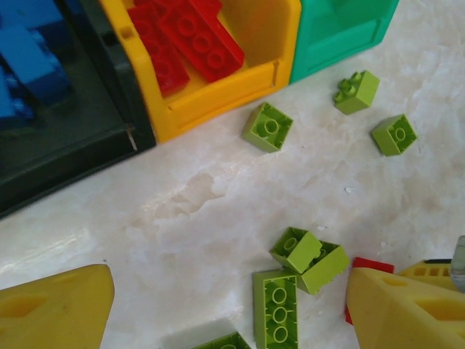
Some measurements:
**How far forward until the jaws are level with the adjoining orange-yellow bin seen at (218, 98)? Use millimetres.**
147

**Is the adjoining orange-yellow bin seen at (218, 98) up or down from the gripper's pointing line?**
up

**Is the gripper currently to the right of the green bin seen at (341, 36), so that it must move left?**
No

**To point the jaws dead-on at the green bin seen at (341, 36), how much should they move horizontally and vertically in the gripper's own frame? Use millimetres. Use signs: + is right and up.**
97, 73

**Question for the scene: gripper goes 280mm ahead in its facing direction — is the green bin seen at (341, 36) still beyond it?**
No

